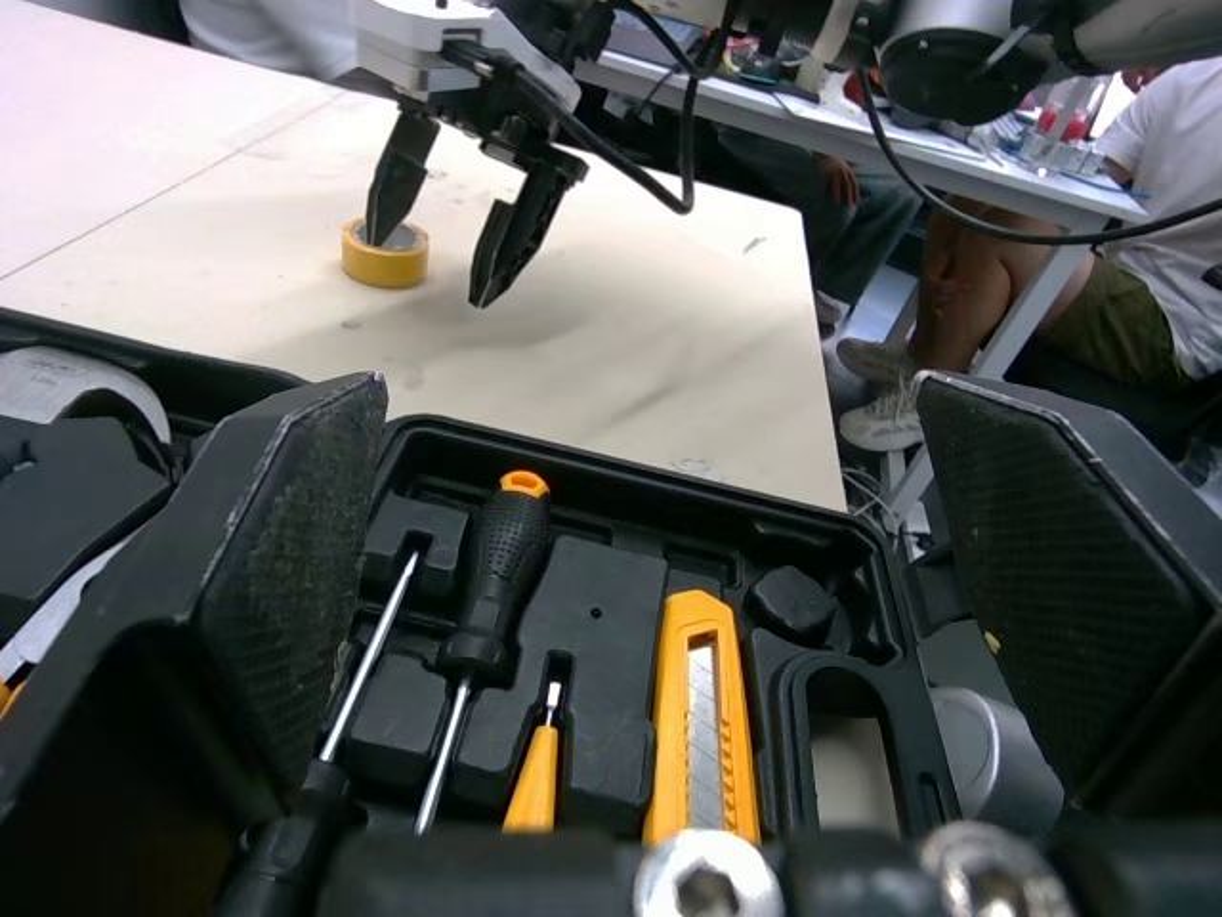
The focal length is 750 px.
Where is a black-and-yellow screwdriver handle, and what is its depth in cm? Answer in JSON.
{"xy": [510, 530], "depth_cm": 24.0}
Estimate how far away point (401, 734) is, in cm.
18.7
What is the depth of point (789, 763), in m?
0.202
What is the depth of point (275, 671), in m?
0.065
